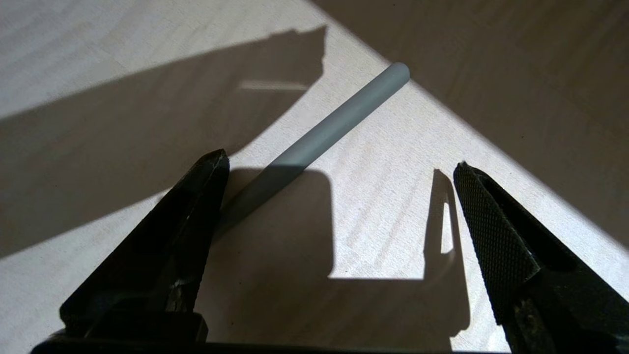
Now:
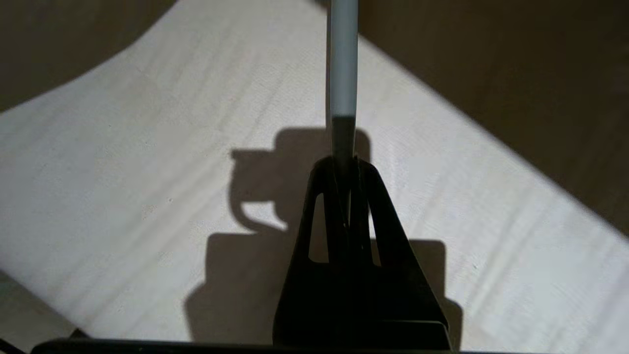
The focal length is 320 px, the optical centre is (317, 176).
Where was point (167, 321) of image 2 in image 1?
out of view
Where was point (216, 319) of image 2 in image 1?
out of view
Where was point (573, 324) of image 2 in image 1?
out of view
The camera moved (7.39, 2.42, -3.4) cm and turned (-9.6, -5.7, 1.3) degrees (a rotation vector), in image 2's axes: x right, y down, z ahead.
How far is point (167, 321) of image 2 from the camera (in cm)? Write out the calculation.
In image 1: out of view, so can't triangulate
Depth by eye ≈ 15.0 cm
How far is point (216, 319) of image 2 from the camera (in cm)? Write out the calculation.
In image 1: out of view, so can't triangulate
Depth by eye ≈ 14.9 cm
